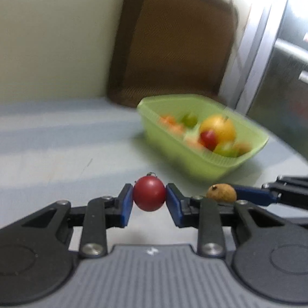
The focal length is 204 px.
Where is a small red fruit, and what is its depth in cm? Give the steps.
Pixel: (149, 197)
Edge pixels: (140, 177), (158, 209)
Size in the image = sqrt((158 - 140)^2 + (209 - 177)^2) = 37 px
True size: about 2.7 cm
Distance from the camera = focal length * true size / size in the image = 204 * 2.7 / 37 = 14.9 cm
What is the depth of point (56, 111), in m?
0.343
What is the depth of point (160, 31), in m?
0.402
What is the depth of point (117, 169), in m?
0.246
